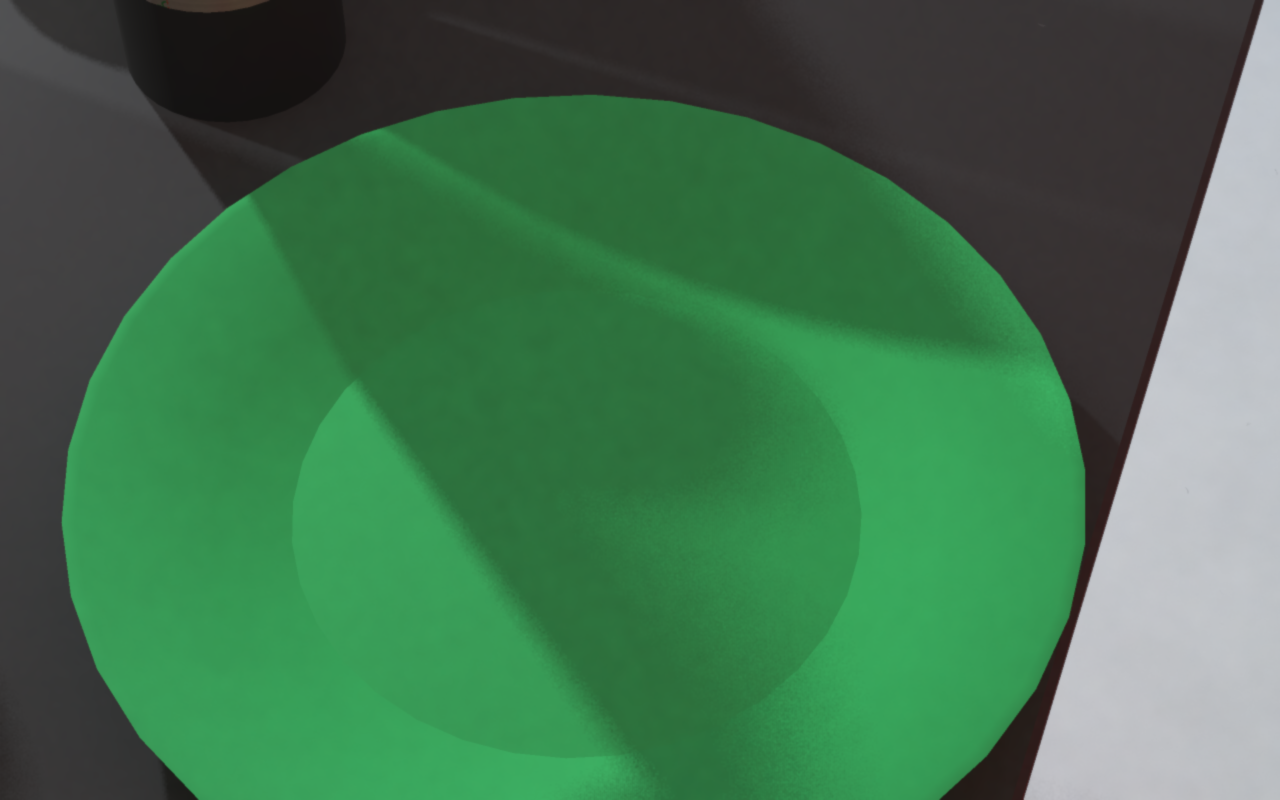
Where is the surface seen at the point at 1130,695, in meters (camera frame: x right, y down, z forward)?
(0.248, 0.149, 1.257)

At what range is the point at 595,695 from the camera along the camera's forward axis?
55.1cm

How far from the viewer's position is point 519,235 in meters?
0.626

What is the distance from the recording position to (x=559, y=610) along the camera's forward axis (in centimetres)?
56.4

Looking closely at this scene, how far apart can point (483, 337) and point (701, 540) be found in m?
0.080

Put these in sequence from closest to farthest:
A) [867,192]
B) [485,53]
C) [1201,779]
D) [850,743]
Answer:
[850,743] → [867,192] → [485,53] → [1201,779]

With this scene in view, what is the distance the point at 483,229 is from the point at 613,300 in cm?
3.8

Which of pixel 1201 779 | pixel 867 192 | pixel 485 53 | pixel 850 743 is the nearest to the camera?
pixel 850 743

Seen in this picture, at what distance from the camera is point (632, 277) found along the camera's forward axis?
623 mm

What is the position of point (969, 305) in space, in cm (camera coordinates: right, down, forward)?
(7.9, -2.3, 59.9)

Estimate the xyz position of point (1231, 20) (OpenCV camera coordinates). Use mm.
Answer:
(163, -105, 688)

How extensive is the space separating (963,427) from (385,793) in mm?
162

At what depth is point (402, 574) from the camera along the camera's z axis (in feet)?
1.870

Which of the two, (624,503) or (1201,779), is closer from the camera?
(624,503)

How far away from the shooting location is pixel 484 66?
26.59 inches

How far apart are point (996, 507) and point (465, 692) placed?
12.8cm

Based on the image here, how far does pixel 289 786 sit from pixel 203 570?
0.063 m

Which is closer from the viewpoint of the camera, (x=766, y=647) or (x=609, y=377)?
(x=766, y=647)

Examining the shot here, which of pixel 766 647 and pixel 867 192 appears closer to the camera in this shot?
pixel 766 647

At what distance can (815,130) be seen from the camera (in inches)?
26.04

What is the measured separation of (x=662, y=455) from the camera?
59.1cm

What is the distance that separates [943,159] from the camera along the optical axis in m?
0.655

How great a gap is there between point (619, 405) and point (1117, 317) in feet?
0.421
